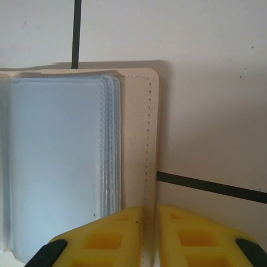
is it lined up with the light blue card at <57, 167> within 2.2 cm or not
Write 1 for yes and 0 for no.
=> 0
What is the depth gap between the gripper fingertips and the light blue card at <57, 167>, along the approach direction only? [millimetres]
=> About 17 mm
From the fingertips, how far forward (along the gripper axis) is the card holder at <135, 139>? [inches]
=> About 0.4 in
